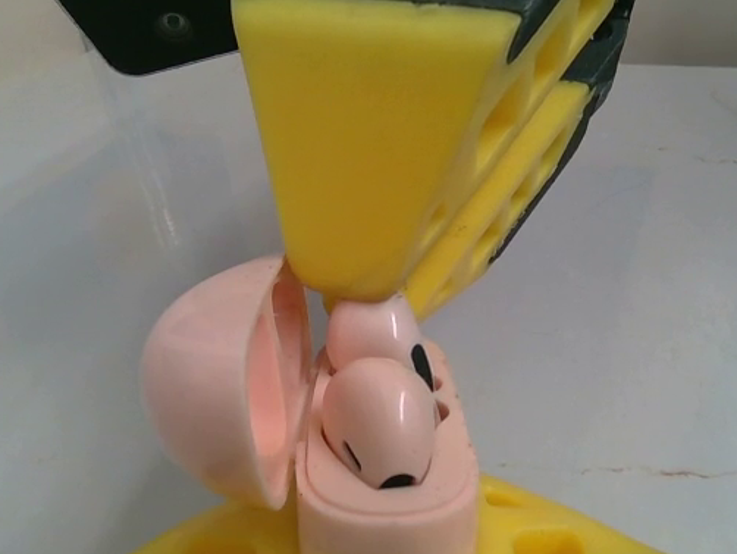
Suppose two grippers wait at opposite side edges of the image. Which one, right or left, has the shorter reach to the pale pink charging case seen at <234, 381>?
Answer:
Left.
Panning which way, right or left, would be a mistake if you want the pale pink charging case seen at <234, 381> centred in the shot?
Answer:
Right.
